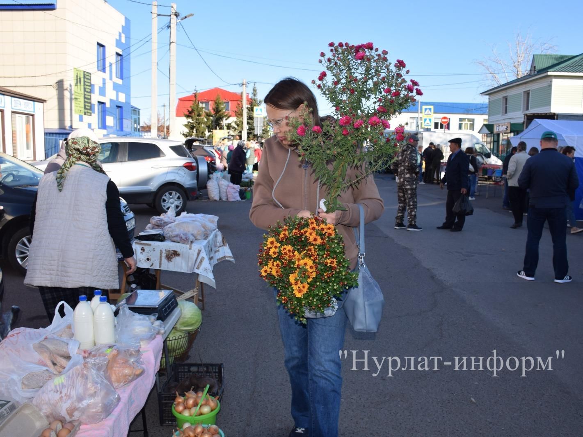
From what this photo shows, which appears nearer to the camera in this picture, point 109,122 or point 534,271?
point 534,271

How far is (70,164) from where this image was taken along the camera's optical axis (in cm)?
379

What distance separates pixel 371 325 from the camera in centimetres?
271

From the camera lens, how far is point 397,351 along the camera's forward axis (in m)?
5.00

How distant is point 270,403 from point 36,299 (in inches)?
156

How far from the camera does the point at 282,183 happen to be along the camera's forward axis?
2.92 meters

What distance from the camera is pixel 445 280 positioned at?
7.70 meters

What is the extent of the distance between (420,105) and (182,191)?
3272cm

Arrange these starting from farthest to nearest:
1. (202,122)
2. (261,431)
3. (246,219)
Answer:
(202,122) > (246,219) > (261,431)

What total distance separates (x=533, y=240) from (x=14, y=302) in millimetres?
6837

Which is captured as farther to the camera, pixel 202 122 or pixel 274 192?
pixel 202 122

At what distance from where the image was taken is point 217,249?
6.49 metres

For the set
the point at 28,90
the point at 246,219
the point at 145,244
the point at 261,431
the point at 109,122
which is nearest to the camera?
the point at 261,431

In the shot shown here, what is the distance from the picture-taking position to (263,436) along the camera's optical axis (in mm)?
3549

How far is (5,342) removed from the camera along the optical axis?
299cm

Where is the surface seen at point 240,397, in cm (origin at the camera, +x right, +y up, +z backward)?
(-39, -137, -413)

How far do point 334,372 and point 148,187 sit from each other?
11.7m

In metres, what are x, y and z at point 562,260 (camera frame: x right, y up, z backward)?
(3.82, -0.60, -7.49)

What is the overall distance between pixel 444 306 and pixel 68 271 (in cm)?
438

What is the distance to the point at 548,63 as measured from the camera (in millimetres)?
45670

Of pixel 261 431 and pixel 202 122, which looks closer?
pixel 261 431

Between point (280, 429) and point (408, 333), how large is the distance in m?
2.27

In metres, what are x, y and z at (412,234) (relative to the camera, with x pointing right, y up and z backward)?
(2.65, -0.35, -11.73)
